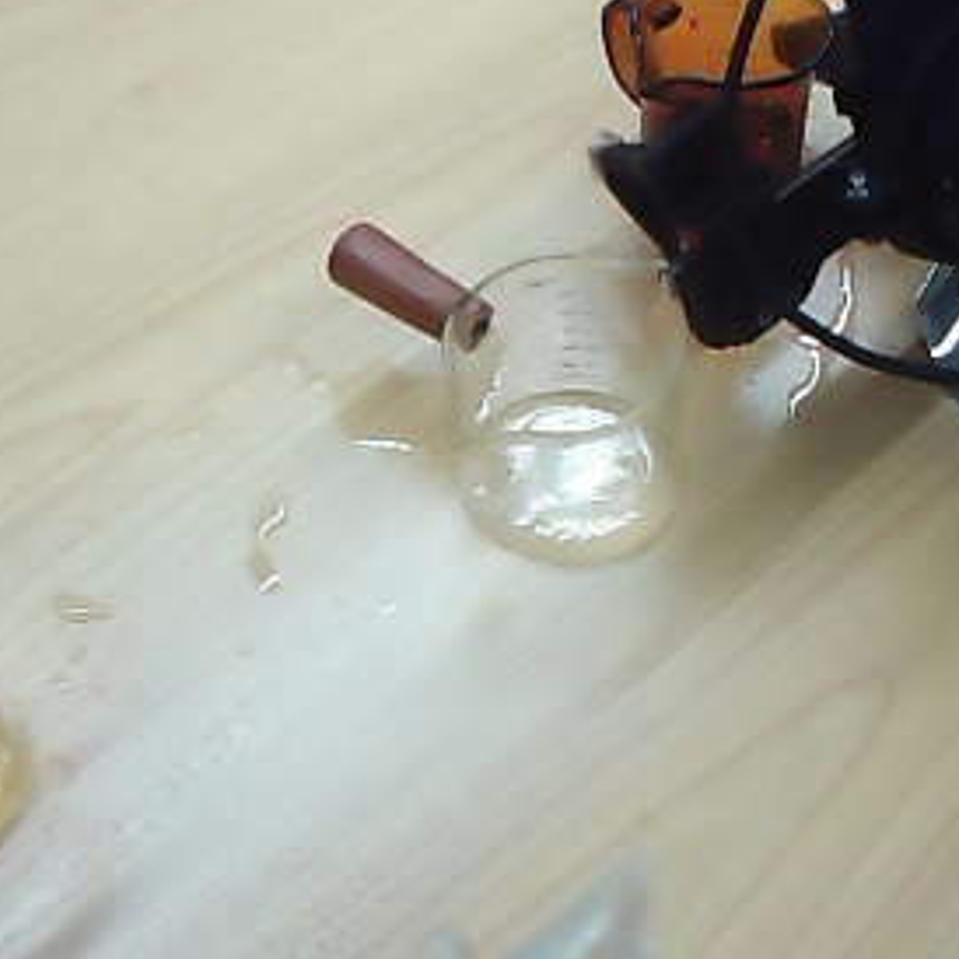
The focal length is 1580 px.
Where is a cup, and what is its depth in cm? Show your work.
Pixel: (565, 362)
Edge pixels: (453, 409), (673, 409)
Apparent size = 673 − 453 = 220 px
Actual size ≈ 6.1 cm
Distance from the camera = focal length × actual size / apparent size = 1580 × 6.1 / 220 = 43.8 cm
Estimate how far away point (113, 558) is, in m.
0.409
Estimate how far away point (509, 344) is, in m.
0.456
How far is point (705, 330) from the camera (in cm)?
39.7
